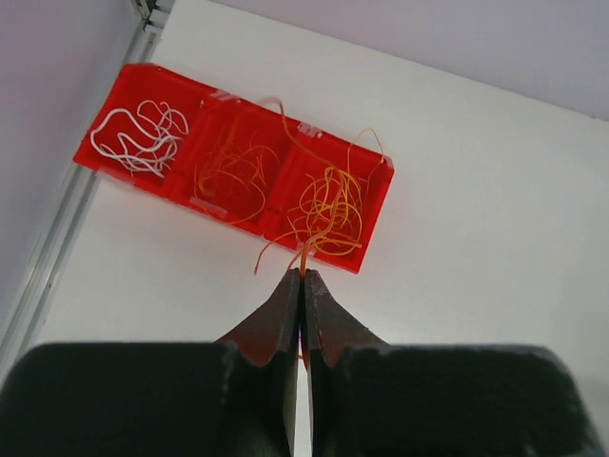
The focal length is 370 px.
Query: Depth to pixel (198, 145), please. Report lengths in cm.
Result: Roughly 44.9cm from the viewpoint.
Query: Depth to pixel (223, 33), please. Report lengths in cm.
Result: Roughly 56.9cm from the viewpoint.
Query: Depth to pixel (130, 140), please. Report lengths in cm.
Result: Roughly 43.6cm from the viewpoint.
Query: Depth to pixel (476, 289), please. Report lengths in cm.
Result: Roughly 52.2cm from the viewpoint.
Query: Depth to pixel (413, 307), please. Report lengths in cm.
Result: Roughly 51.0cm from the viewpoint.
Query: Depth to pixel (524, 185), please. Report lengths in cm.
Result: Roughly 56.2cm from the viewpoint.
